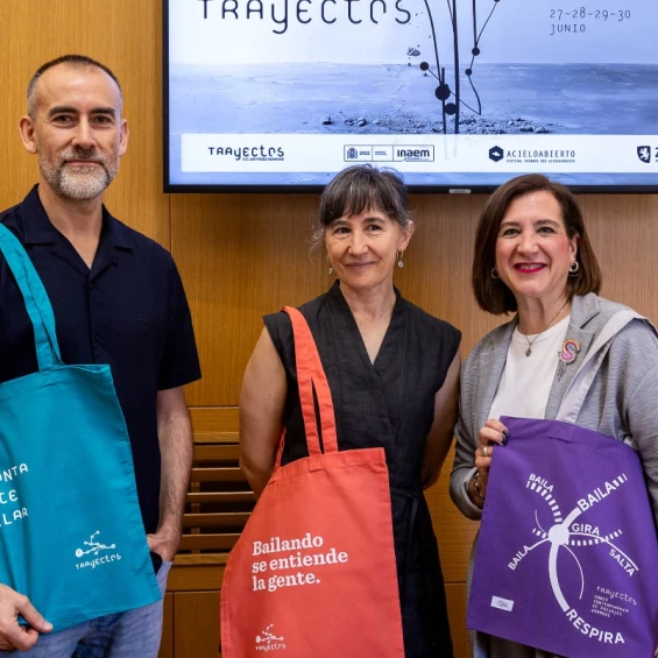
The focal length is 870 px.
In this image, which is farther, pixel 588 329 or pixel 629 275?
pixel 629 275

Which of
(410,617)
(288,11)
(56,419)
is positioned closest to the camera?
(56,419)

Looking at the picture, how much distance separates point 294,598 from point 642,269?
151 cm

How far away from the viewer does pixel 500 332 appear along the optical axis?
1.87m

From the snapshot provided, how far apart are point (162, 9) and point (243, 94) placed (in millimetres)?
317

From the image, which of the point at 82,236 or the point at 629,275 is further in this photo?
the point at 629,275

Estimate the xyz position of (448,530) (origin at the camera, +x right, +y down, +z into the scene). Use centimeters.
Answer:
(35, 58, 252)

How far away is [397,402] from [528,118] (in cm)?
99

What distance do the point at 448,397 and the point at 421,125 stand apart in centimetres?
82

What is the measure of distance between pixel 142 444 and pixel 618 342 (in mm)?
931

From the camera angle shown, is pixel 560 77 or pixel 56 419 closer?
pixel 56 419

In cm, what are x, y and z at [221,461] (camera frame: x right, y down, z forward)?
(-31, 38, 252)

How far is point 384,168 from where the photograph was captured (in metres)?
2.17

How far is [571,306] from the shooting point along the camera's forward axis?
5.78 ft

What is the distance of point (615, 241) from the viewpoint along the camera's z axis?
2579mm

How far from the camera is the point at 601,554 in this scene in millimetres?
1542

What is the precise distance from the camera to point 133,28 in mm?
2459

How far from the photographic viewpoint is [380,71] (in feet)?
7.74

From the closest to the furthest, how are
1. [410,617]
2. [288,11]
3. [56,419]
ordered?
[56,419], [410,617], [288,11]

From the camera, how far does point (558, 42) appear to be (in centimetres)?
236

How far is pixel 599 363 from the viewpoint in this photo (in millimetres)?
1636

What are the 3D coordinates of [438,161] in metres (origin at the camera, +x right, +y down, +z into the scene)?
(0.30, -0.46, 2.37)

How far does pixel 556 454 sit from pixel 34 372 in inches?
37.1
